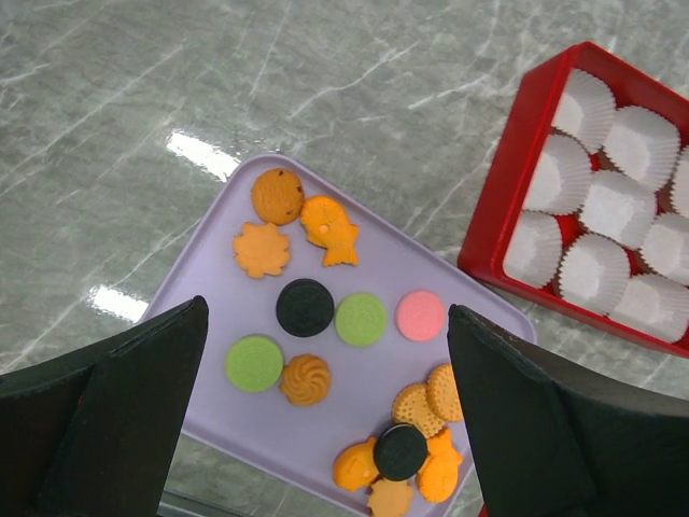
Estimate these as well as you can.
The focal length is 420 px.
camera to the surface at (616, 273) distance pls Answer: 39 centimeters
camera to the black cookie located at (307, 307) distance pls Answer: 33 centimeters
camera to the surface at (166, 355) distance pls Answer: 12 centimeters
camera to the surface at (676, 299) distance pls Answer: 41 centimeters
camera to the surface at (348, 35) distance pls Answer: 34 centimeters
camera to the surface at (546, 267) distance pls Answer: 37 centimeters
